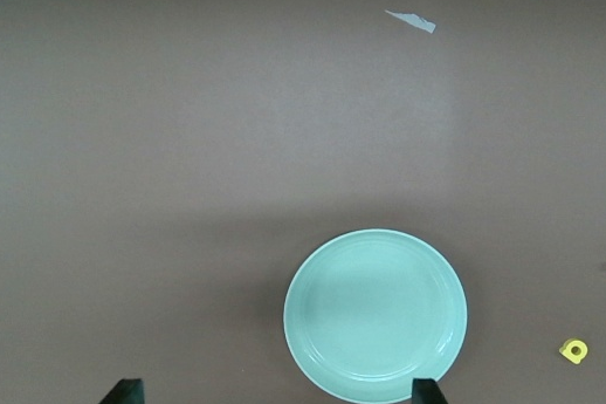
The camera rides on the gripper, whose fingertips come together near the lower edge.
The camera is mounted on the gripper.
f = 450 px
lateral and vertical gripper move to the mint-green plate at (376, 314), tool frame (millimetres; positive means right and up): 86, -77
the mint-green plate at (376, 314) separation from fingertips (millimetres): 359
